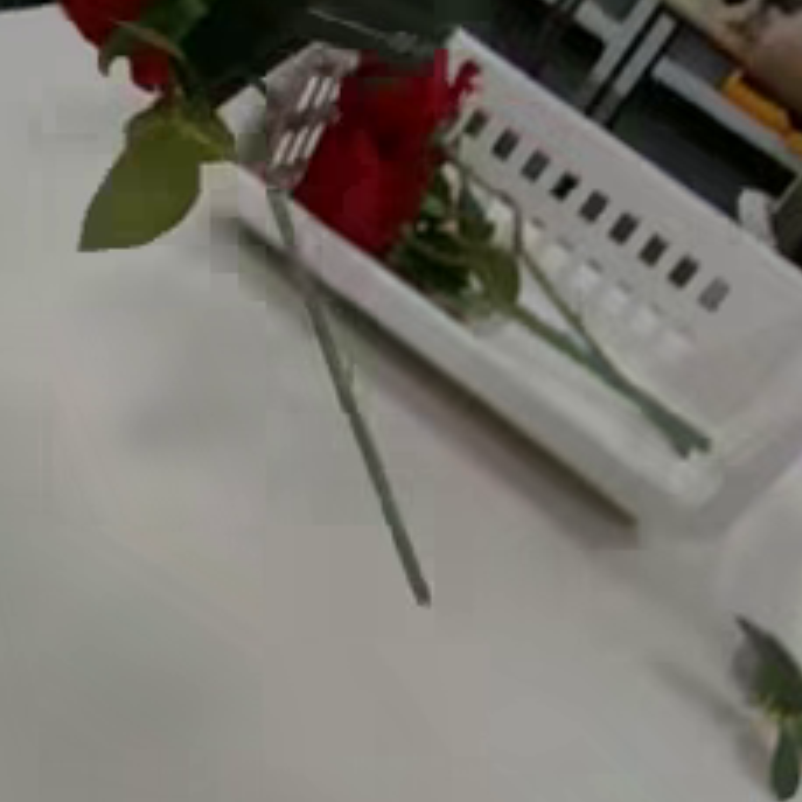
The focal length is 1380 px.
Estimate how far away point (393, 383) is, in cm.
75.9
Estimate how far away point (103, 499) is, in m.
0.554
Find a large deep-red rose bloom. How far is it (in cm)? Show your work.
Position in the image: (376, 162)
Edges: (333, 123), (436, 167)
Size in the image = √((436 - 333)² + (167 - 123)²) = 112 px
Physical size ≈ 6.7 cm
Distance = focal length · physical size / size in the image = 1380 · 6.7 / 112 = 82.6 cm
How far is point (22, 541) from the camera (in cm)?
51.2
